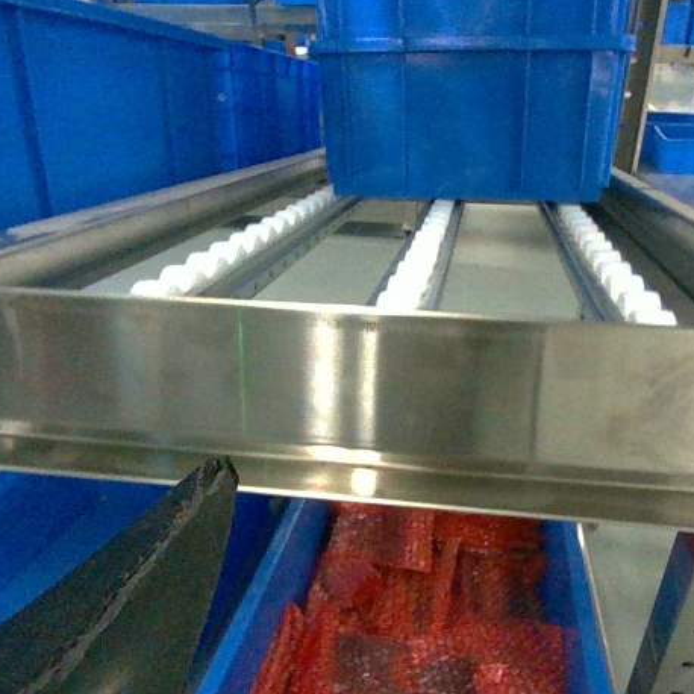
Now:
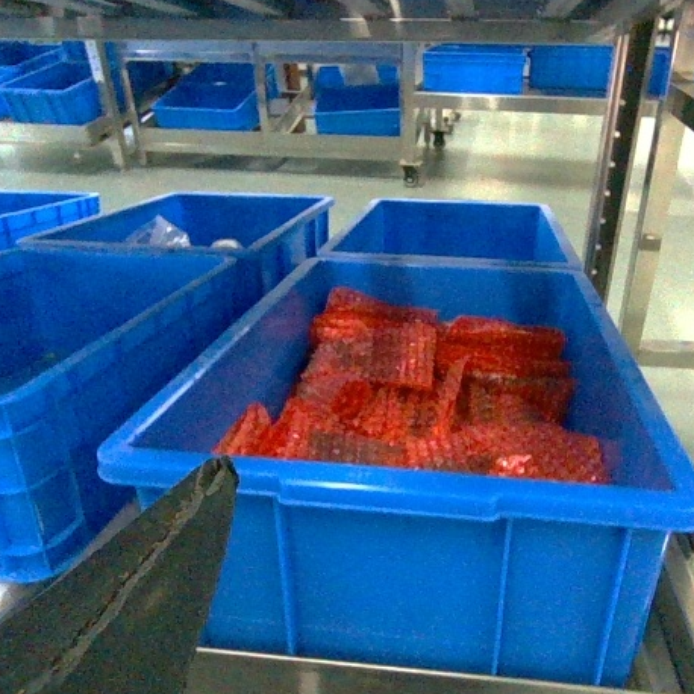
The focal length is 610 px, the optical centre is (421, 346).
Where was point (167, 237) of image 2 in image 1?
hidden
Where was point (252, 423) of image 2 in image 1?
[290, 627]
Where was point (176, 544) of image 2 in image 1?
on the gripper
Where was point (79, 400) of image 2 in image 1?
hidden
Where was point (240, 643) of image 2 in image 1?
out of view
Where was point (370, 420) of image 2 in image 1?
[382, 614]
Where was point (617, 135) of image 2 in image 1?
hidden
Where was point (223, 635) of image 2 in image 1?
out of view
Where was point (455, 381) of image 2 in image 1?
[449, 566]
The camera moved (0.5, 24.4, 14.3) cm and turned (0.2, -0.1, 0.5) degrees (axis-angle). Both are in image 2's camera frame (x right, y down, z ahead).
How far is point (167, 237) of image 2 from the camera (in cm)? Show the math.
In image 1: hidden, so can't triangulate
Depth by eye: about 103.2 cm
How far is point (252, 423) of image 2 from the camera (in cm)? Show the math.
In image 1: (290, 627)
Lens distortion: small
Without the rotation = (290, 627) rotated by (-0.2, 0.1, -0.5) degrees = (293, 631)
Disparity in y = 631 - 423 = 208 px
Pixels from centre = 631 - 346 = 285 px
Depth = (focal length * move down - pixels from centre * move ahead) / disparity = (610 * 24.4 - 285 * 14.3) / 208 = (14884 - 4075.5) / 208 = 10808.5 / 208 = 52.0 cm
